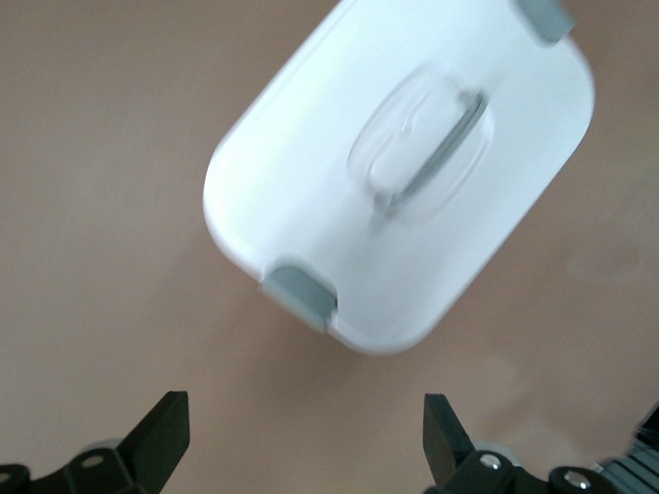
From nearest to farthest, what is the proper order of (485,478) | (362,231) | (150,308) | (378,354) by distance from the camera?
(485,478), (362,231), (150,308), (378,354)

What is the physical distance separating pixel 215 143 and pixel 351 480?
45.3 cm

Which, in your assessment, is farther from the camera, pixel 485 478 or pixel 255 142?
pixel 255 142

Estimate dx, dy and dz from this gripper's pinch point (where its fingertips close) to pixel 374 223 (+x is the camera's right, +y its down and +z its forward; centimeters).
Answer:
(4.4, -8.5, 16.3)

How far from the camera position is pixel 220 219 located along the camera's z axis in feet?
0.98

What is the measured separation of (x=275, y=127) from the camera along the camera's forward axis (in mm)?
291

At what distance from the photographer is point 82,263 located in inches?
15.55

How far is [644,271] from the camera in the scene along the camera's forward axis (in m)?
0.58

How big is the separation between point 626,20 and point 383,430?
1.971ft

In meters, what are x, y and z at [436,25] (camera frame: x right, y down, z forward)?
(0.080, -0.176, 0.307)

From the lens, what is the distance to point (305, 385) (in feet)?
1.58

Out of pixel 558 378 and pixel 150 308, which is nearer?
pixel 150 308

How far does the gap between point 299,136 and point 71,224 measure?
25.3 cm

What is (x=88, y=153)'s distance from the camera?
1.240 ft

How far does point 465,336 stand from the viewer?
52.5 cm

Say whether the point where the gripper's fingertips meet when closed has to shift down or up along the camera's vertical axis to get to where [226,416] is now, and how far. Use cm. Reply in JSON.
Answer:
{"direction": "down", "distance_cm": 13.0}

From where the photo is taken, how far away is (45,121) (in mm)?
365

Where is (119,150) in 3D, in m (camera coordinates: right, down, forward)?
(-0.206, -0.098, 0.384)

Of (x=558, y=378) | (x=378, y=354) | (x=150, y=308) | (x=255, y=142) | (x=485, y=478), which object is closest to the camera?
(x=485, y=478)

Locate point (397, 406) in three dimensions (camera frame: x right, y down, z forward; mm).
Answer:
(85, 202, 520)

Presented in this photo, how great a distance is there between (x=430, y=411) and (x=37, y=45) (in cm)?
43.7

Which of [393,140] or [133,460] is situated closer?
[133,460]

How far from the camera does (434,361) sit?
0.52m

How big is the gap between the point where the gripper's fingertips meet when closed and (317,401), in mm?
349

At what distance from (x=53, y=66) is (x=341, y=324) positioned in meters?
0.35

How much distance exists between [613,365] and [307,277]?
55.2cm

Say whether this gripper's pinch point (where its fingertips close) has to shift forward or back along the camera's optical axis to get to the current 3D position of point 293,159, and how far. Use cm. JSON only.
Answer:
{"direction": "forward", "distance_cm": 13.6}
